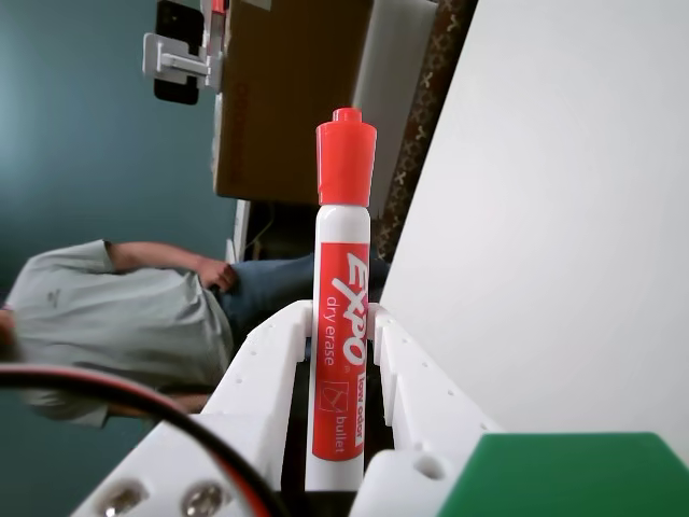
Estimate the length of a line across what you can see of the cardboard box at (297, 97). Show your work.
Actual size ≈ 26.6 cm
Endpoints: (222, 89), (349, 104)
Size in the image = √((349 − 222)² + (104 − 89)²) = 128 px
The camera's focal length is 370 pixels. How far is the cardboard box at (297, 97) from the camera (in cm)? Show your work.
Distance from the camera = focal length × actual size / size in the image = 370 × 26.6 / 128 = 76.9 cm
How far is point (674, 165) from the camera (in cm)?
19.5
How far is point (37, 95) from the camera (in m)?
2.807
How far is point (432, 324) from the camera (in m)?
0.387
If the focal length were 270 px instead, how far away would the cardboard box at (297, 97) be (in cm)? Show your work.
Distance from the camera = focal length × actual size / size in the image = 270 × 26.6 / 128 = 56.1 cm
